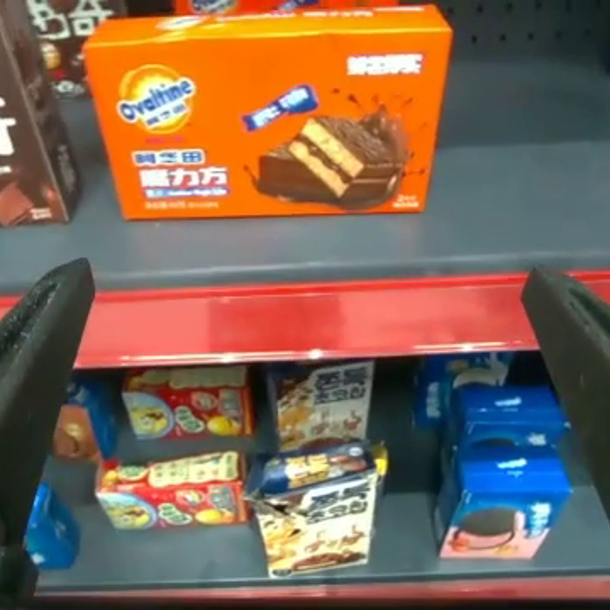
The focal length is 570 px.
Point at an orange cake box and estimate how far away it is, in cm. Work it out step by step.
Position in the image: (270, 109)
Opposite edges: (100, 122), (438, 107)
Apparent size = √((438 − 100)² + (122 − 107)²) = 338 px
Physical size ≈ 16.9 cm
Distance from the camera = focal length × physical size ÷ apparent size = 570 × 16.9 ÷ 338 = 28.5 cm
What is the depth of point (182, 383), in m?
0.626
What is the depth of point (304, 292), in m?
0.286
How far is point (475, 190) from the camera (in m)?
0.338
